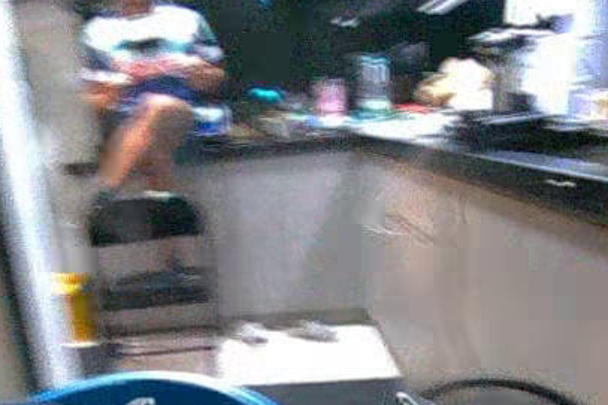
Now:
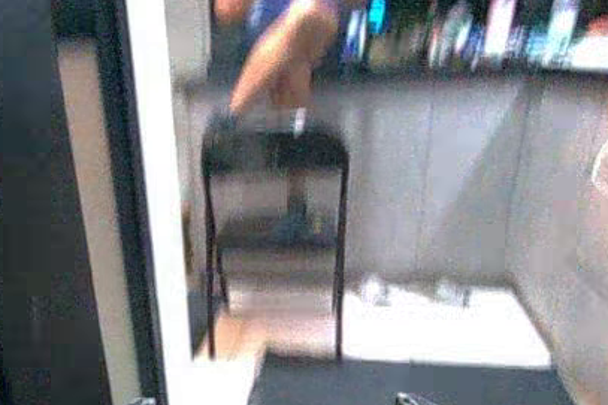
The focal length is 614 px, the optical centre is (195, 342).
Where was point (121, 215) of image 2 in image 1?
[7, 279]
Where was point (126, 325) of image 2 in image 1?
[18, 367]
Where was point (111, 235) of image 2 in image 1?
out of view
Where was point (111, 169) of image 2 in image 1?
out of view
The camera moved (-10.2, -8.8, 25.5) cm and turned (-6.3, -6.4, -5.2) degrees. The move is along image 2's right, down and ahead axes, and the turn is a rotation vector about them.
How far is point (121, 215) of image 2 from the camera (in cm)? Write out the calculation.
In image 1: (7, 279)
Lens distortion: small
Without the rotation = (7, 279) rotated by (6.3, 6.4, 5.2) degrees = (86, 199)
Disparity in x = 86 − 121 = -35 px
Pixels from centre = 86 − 195 = -109 px
Depth = (focal length × move right − pixels from centre × move ahead) / disparity = (614 × (-10.2) − (-109) × 25.5) / (-35) = (-6262.8 − (-2779.5)) / (-35) = -3483.3 / (-35) = 99.5 cm
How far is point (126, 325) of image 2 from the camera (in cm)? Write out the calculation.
In image 1: (18, 367)
Lens distortion: small
Without the rotation = (18, 367) rotated by (6.3, 6.4, 5.2) degrees = (91, 287)
Disparity in y = 287 − 325 = -38 px
Pixels from centre = 287 − 342 = -55 px
Depth = (focal length × move down − pixels from centre × move ahead) / disparity = (614 × (-8.8) − (-55) × 25.5) / (-38) = (-5403.2 − (-1402.5)) / (-38) = -4000.7 / (-38) = 105.3 cm
